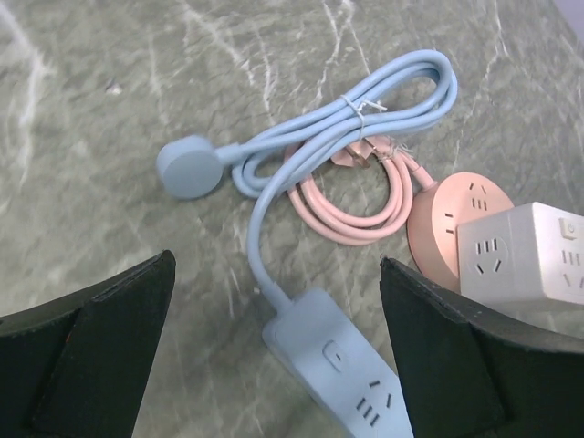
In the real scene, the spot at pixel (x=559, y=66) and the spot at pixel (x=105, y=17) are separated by 20.6 inches, point to point.
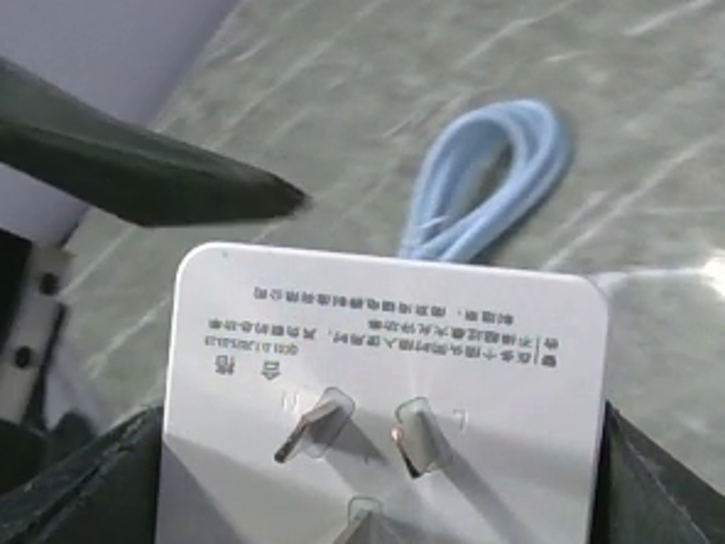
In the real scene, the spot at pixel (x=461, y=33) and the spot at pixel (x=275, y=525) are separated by 17.7 inches, point to point.
